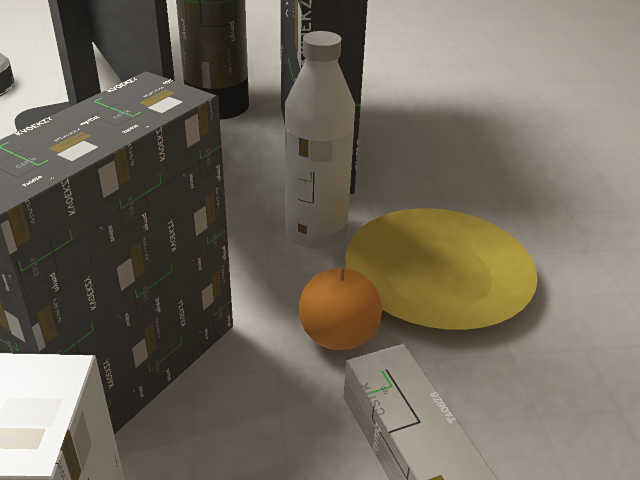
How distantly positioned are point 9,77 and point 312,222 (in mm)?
483

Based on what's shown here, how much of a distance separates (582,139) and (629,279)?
252 mm

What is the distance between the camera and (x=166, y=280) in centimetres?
46.4

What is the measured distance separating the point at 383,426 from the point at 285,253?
231 mm

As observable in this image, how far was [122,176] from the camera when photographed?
1.292ft

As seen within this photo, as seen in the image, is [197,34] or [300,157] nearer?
[300,157]

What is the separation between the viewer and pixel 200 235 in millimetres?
478

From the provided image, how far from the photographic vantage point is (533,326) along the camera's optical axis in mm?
571

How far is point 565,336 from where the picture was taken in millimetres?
563

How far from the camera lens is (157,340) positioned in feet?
1.573

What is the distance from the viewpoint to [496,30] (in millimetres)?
1088

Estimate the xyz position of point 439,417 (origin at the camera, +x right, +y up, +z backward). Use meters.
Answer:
(0.075, -0.112, -0.447)

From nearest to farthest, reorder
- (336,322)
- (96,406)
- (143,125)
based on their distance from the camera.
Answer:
(96,406) < (143,125) < (336,322)

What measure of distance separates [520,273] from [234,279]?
244mm

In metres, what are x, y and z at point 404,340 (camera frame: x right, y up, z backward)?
(0.066, -0.079, -0.555)

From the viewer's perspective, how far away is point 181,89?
0.445m

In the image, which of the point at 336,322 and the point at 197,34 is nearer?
the point at 336,322
